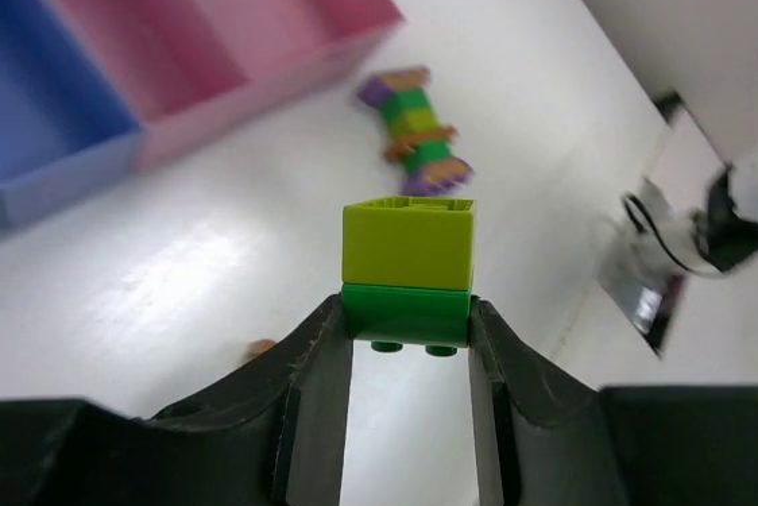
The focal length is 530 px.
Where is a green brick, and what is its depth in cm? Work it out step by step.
Location: (401, 242)
Edges: (343, 240), (473, 244)
Apparent size = sqrt((473 - 343)^2 + (244 - 240)^2) = 130 px
Real size ≈ 3.1 cm
Distance from the camera = focal length * real size / apparent size = 530 * 3.1 / 130 = 12.6 cm
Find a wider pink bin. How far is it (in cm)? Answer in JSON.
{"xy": [278, 6], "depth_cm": 43.7}
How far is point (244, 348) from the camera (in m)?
0.35
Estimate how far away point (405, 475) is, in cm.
39.5
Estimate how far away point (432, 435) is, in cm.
41.7
